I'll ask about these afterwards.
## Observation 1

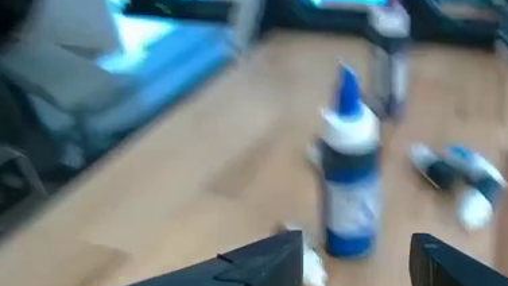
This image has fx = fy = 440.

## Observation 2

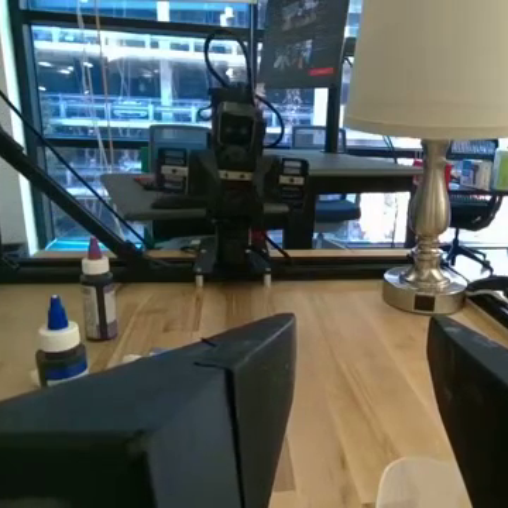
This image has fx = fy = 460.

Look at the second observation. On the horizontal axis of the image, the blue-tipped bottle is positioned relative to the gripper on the left.
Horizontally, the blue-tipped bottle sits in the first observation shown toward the right.
